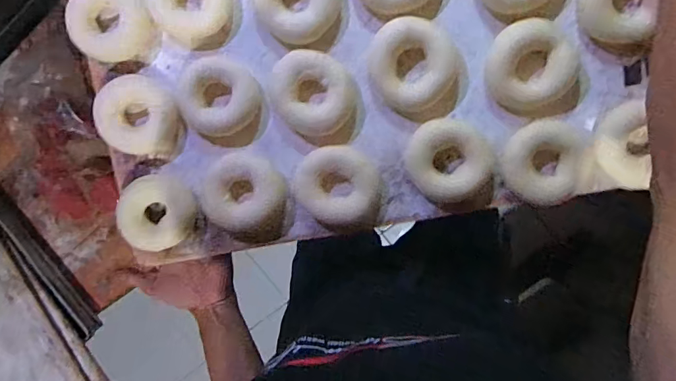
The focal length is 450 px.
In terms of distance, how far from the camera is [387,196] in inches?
19.34

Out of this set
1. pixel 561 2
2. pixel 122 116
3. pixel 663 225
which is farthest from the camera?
pixel 122 116

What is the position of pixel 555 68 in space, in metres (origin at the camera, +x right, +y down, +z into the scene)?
(0.213, -0.120, 0.447)

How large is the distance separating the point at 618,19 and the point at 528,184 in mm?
178

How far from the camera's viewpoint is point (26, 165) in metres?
0.810

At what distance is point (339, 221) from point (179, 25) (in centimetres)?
27.1

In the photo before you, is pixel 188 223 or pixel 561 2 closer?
pixel 561 2

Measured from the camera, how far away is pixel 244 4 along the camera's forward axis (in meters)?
0.474

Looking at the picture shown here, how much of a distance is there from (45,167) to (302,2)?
0.551 metres

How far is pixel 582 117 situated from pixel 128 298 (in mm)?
825

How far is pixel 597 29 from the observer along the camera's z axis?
44.4cm

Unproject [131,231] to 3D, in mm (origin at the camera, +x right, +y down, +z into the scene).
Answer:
(-226, 44, 499)

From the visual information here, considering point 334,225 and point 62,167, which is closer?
point 334,225

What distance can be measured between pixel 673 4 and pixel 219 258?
0.483m

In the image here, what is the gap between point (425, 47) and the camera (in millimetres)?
458

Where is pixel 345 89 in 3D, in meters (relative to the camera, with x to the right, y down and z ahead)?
(0.008, -0.102, 0.461)

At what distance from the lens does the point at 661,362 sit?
10.09 inches

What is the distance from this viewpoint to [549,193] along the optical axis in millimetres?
465

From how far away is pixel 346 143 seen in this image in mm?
491

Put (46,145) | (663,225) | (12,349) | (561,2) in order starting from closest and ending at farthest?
(663,225)
(561,2)
(46,145)
(12,349)

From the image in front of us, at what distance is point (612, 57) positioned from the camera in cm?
45.2

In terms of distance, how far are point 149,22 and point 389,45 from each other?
0.845ft

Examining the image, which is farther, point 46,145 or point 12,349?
point 12,349
